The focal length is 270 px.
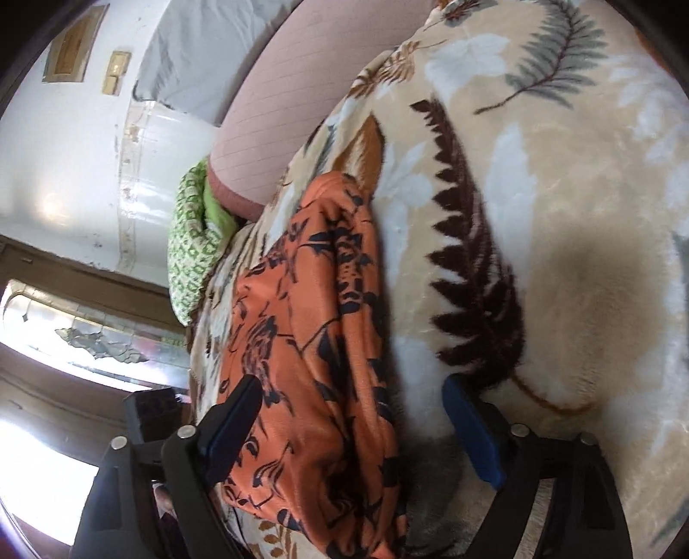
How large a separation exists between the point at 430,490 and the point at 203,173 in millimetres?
949

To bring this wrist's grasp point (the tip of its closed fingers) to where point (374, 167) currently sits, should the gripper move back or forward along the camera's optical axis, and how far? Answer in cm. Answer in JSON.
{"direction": "forward", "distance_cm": 8.8}

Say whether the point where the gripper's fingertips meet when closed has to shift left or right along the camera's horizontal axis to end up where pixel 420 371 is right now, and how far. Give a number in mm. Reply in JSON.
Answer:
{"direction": "right", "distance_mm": 33}

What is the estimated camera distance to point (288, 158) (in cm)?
48.7

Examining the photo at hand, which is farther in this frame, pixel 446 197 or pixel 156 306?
pixel 156 306

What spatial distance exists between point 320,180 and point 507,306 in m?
0.183

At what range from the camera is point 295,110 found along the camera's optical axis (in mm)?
400

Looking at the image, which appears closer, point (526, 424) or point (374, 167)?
point (526, 424)

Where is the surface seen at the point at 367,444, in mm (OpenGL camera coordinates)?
(8, -64, -108)

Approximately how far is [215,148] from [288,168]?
25.7 centimetres

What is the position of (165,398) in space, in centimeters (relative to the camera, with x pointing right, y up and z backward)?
(-23.4, -12.2, -26.2)

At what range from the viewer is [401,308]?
147 mm

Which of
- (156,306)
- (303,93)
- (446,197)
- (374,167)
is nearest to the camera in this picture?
(446,197)

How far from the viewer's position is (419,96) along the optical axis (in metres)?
0.179

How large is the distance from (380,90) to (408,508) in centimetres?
38.7

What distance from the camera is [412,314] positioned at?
0.138 m

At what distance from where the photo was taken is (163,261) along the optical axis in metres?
1.163

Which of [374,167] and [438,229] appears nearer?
[438,229]

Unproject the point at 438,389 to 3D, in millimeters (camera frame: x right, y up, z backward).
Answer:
(41, -40, -112)

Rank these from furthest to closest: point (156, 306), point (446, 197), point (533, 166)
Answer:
point (156, 306) → point (446, 197) → point (533, 166)

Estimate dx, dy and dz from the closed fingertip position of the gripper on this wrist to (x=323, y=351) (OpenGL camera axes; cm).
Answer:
(-1.4, 1.3, -0.1)

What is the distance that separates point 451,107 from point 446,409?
0.174 m

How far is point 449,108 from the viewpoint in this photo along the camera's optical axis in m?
0.129

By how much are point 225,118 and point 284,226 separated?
418 millimetres

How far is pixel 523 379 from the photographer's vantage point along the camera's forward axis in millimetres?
81

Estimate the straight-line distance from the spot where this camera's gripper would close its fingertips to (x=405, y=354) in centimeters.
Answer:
3.0

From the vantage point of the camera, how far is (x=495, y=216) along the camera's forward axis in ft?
0.306
